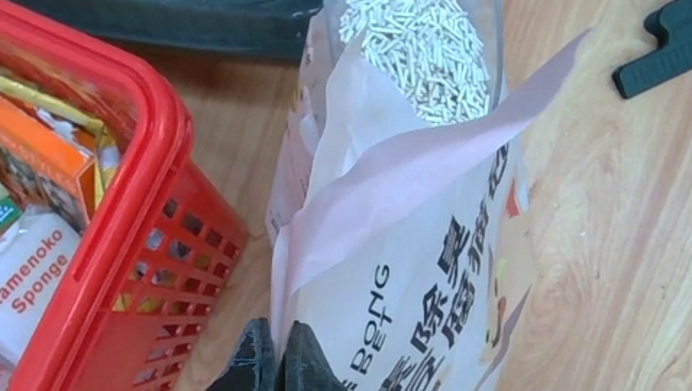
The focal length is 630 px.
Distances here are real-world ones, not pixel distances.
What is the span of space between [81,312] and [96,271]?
0.015 m

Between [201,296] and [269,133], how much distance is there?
0.445 feet

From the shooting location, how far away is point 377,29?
8.57 inches

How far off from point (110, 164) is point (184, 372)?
0.200 meters

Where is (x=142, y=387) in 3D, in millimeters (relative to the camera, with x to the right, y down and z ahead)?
(-118, 111, 344)

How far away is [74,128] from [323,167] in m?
0.181

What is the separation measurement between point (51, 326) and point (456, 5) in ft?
0.576

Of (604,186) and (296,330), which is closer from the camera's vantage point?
(296,330)

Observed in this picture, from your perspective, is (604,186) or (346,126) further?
(604,186)

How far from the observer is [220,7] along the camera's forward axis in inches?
15.17

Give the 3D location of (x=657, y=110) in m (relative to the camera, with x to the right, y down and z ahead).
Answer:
(0.197, -0.053, 0.425)

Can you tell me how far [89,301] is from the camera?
0.200 meters

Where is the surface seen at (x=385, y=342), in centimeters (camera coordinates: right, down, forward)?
(1.2, 4.7, 20.0)

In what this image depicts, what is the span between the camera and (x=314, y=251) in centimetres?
15.2

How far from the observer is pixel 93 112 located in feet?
0.922

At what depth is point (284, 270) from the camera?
147 mm

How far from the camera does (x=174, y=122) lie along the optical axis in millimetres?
208

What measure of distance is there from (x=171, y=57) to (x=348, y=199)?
0.361 m

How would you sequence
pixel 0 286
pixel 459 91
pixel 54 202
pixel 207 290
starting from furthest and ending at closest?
1. pixel 207 290
2. pixel 54 202
3. pixel 0 286
4. pixel 459 91

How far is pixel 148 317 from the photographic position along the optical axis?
11.71 inches

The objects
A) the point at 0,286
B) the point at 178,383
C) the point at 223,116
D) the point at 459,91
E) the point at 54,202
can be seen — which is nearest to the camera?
the point at 459,91

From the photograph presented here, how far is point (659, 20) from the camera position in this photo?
0.419 m

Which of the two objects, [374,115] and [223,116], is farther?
[223,116]
